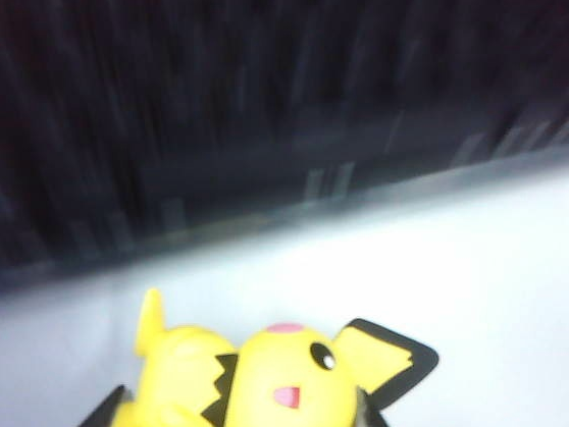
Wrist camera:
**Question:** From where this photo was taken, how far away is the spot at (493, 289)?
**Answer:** From where the picture was taken, the spot at (493, 289) is about 16.5 cm away.

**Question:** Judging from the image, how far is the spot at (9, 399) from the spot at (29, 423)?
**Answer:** The 3D distance between the spot at (9, 399) and the spot at (29, 423) comes to 0.9 cm.

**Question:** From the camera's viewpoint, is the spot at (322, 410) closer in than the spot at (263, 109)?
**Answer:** yes

